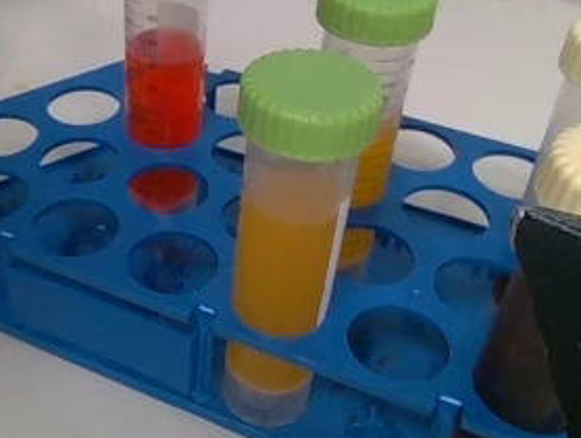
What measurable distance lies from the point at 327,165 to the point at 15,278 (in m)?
0.121

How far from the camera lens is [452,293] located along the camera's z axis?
0.268m

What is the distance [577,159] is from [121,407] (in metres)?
0.162

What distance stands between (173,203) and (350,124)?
0.366 ft

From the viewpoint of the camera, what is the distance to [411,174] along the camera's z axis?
0.300m

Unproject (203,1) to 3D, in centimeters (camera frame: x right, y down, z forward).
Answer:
(-2.8, -7.1, 26.3)

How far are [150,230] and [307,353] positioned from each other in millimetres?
68

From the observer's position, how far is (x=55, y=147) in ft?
0.970

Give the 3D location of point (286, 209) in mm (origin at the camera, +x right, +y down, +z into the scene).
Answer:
(-1, -3, 207)

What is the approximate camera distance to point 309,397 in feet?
0.866

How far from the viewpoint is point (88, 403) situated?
268mm

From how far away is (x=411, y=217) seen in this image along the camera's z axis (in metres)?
0.297

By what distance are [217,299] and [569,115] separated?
111 millimetres

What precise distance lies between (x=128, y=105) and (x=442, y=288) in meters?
0.126

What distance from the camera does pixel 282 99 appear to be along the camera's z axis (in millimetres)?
191

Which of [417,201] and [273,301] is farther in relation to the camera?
[417,201]

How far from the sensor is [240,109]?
0.197 m

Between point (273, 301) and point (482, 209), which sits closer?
point (273, 301)

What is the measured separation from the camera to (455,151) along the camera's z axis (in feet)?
1.033

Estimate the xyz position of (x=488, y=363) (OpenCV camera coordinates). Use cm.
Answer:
(5.0, 3.7, 22.3)
